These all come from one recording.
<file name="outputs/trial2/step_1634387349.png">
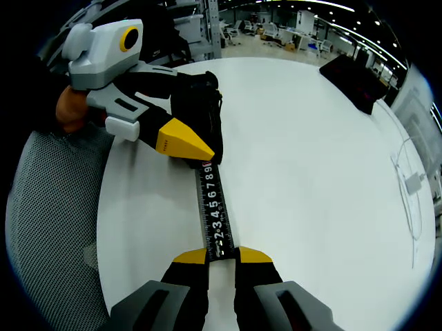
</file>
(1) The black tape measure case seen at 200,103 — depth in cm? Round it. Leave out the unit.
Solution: 12
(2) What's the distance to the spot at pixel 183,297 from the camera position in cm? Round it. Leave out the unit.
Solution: 4
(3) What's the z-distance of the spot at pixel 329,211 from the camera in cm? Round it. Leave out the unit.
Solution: 13
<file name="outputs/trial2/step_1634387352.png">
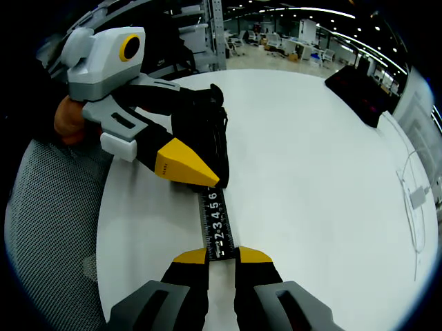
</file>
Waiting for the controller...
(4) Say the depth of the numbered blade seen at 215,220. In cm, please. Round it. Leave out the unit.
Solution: 12
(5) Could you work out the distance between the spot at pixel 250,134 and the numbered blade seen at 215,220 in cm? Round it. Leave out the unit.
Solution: 14
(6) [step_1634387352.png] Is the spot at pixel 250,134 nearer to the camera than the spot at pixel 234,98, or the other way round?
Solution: spot at pixel 250,134
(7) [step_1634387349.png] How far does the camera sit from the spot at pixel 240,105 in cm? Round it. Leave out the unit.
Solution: 22
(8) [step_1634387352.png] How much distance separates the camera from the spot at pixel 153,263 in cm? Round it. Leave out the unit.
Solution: 12
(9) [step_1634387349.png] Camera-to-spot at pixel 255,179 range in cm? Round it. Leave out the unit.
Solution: 16
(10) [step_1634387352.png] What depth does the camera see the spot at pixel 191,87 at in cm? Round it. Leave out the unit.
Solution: 31
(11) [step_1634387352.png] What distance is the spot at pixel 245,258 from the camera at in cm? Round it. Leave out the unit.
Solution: 9
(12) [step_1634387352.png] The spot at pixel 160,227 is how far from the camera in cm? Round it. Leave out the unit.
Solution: 14
